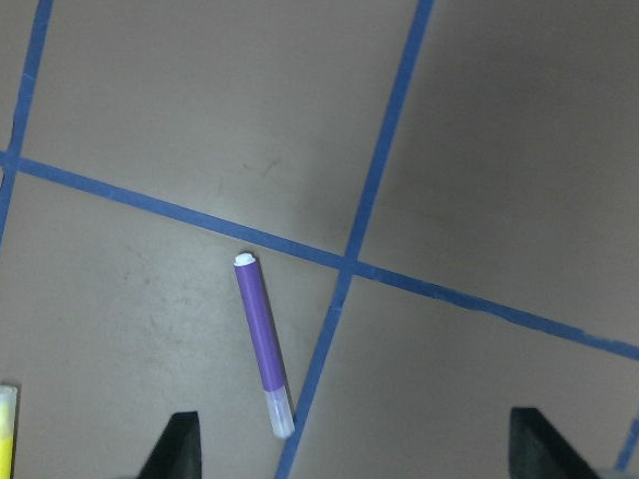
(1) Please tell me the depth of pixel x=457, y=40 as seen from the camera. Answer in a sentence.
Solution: I'd say 33.7 cm.
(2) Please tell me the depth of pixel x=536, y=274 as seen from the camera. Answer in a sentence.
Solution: I'd say 36.1 cm.
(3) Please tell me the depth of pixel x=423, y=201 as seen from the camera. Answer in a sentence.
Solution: I'd say 35.3 cm.
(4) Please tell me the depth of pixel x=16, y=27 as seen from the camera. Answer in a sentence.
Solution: I'd say 33.3 cm.
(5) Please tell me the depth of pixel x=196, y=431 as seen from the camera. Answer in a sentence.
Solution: I'd say 14.0 cm.
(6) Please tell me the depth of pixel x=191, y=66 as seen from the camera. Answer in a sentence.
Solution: I'd say 33.8 cm.
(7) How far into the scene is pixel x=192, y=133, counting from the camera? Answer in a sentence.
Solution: The camera is 34.5 cm from pixel x=192, y=133.
